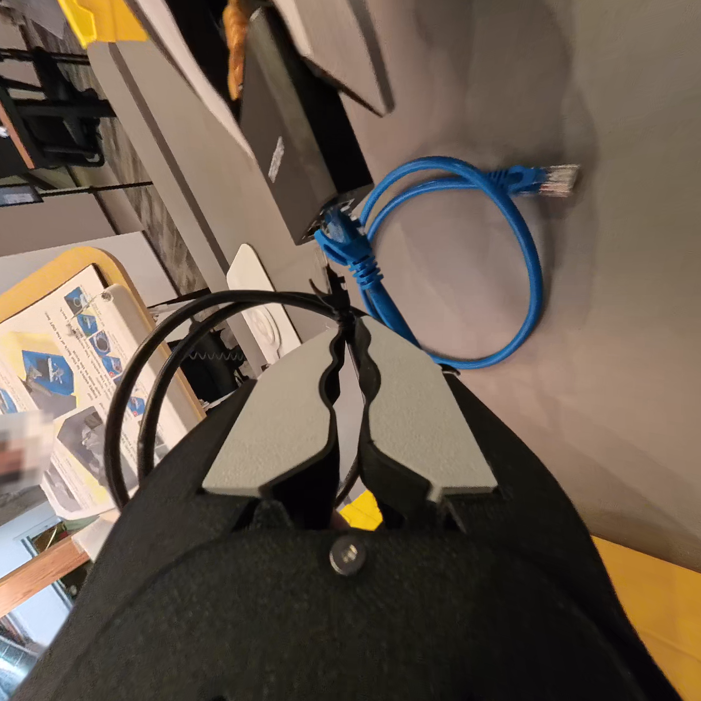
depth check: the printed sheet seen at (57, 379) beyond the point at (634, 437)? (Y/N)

Y.

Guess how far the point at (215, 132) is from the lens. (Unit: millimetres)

347 millimetres.

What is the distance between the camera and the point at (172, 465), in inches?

2.6 inches.

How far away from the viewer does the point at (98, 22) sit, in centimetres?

23.1 centimetres.

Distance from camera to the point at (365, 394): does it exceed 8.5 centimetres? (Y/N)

Y.

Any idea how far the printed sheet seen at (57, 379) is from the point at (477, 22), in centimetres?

54.2 centimetres.

